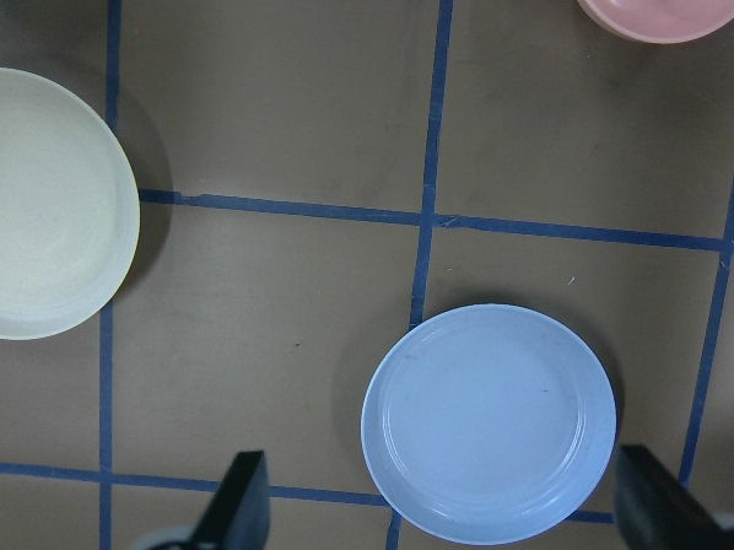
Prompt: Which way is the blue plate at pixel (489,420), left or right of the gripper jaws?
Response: right

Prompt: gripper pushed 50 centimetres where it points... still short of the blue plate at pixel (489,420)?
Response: No.

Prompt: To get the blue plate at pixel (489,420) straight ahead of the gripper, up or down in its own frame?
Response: Down.

